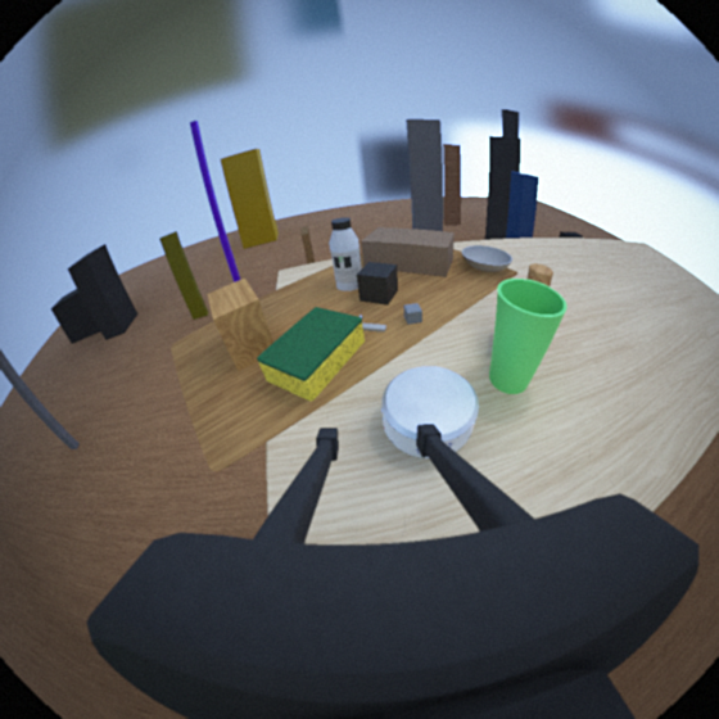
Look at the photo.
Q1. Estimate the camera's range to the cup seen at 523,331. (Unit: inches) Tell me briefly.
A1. Depth: 8 inches.

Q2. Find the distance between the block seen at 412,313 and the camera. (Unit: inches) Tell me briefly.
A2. I'd say 14 inches.

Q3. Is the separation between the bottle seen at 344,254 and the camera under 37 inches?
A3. yes

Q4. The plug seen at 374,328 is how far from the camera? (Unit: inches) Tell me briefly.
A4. Around 15 inches.

